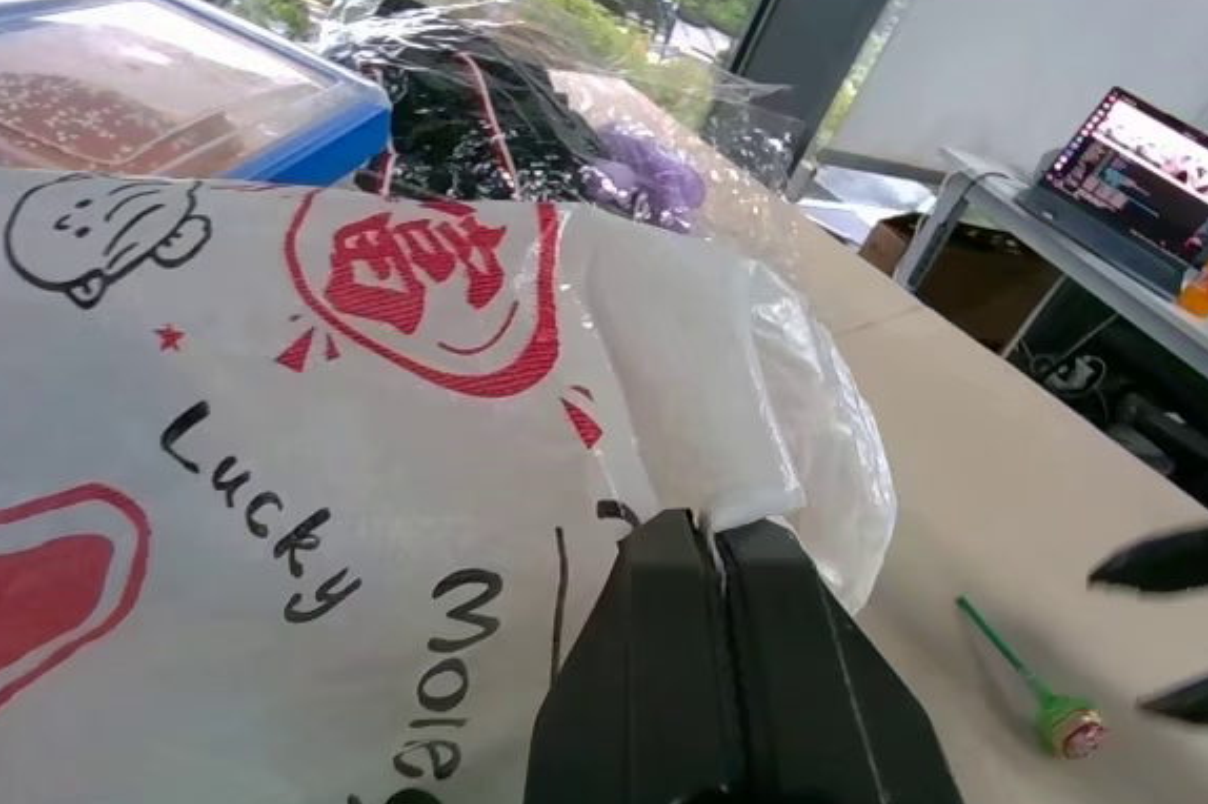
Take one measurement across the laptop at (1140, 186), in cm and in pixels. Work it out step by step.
Actual span: about 22.3 cm
Edge pixels: (1098, 253), (1182, 122)
Span in pixels = sqrt((1182 - 1098)^2 + (253 - 122)^2) = 156 px
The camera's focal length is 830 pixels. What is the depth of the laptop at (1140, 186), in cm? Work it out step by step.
Depth = focal length * actual span / span in pixels = 830 * 22.3 / 156 = 118.6 cm
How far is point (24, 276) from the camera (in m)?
0.134
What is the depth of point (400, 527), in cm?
11.3
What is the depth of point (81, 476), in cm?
12.2
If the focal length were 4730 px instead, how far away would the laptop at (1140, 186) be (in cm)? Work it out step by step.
Depth = focal length * actual span / span in pixels = 4730 * 22.3 / 156 = 676.1 cm
